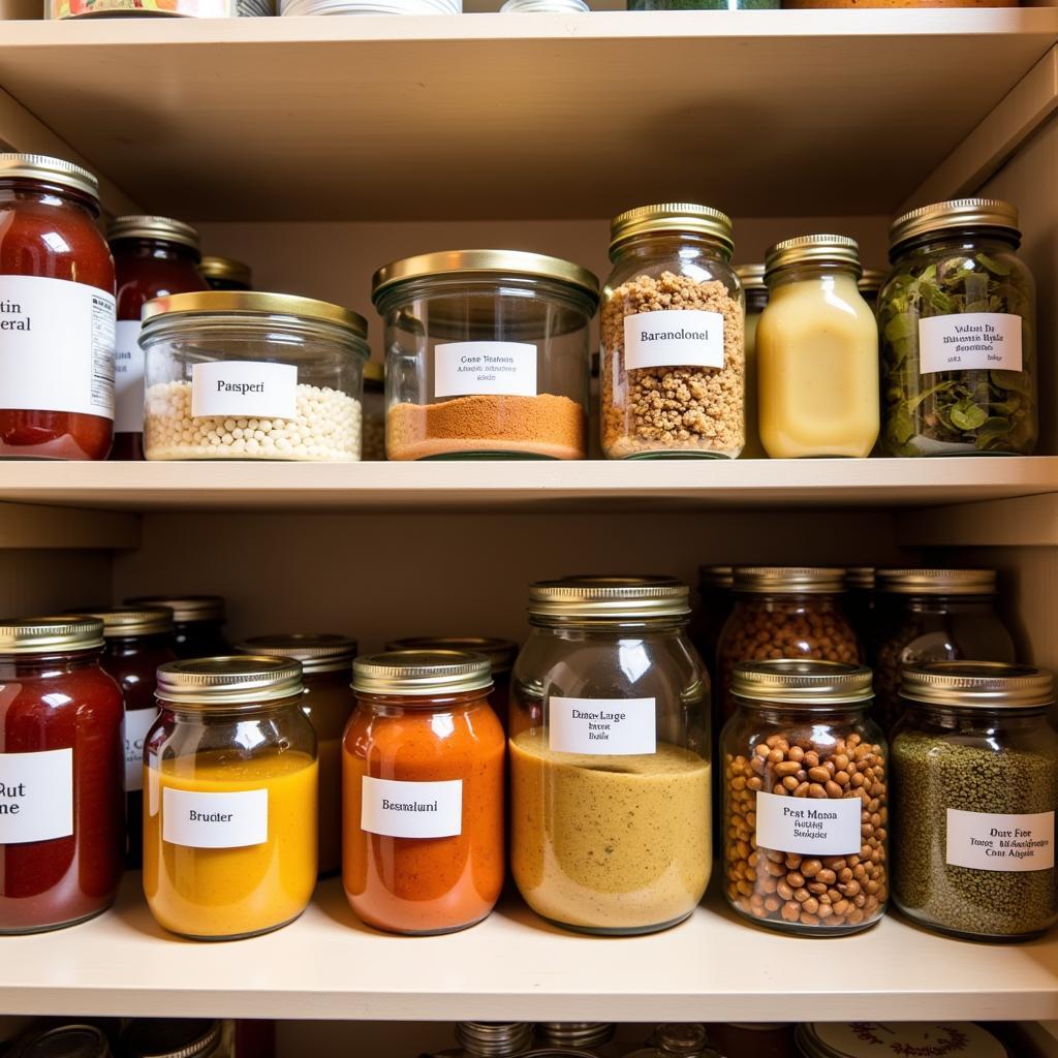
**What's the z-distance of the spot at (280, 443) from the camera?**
56.9 centimeters.

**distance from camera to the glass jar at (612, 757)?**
57.3 centimeters.

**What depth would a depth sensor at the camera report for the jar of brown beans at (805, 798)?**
55.6 centimeters.

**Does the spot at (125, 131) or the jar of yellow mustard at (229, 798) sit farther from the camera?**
The spot at (125, 131).

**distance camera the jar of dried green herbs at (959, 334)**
56.7 centimeters.

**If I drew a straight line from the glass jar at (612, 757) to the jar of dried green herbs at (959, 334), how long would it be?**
26.1 centimeters.

